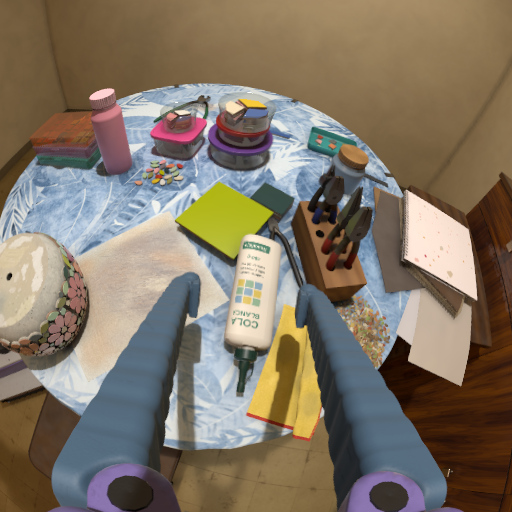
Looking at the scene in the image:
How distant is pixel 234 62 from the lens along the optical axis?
1369 millimetres

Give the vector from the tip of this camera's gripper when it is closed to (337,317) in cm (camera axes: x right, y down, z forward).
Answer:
(7.4, -0.2, -10.4)

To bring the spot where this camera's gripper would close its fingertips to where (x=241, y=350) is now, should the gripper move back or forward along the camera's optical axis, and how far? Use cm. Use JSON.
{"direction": "forward", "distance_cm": 4.6}

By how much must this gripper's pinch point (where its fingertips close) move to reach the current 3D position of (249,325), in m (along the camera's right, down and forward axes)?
(0.000, 0.047, 0.056)

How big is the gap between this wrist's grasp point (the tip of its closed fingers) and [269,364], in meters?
0.14

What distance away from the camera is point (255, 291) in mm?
379

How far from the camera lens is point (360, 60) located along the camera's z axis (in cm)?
115.1

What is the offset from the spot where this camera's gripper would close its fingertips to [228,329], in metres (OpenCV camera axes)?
(-0.030, 0.053, 0.054)

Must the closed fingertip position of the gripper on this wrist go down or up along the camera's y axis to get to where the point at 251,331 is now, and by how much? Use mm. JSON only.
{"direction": "down", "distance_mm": 55}

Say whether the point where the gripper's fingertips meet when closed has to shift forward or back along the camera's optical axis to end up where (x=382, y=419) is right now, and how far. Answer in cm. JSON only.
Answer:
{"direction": "back", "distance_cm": 23.1}

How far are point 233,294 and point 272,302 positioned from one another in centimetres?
6.1

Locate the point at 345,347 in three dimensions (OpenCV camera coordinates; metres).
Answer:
(0.050, 0.052, 0.133)

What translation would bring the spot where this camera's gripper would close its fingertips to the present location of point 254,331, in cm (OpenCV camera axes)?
(0.7, 5.6, 5.5)

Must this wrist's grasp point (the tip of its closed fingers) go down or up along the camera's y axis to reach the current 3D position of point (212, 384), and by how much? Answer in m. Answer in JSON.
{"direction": "down", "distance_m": 0.140}

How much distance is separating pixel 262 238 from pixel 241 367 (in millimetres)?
206

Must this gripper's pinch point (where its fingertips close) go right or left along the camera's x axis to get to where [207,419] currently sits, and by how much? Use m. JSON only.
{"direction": "left", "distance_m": 0.061}

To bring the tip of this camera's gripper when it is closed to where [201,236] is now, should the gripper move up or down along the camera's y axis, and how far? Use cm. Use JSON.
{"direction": "up", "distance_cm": 8.5}

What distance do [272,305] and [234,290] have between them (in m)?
0.06

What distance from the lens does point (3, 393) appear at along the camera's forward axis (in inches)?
25.37

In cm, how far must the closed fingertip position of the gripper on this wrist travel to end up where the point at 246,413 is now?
18.1
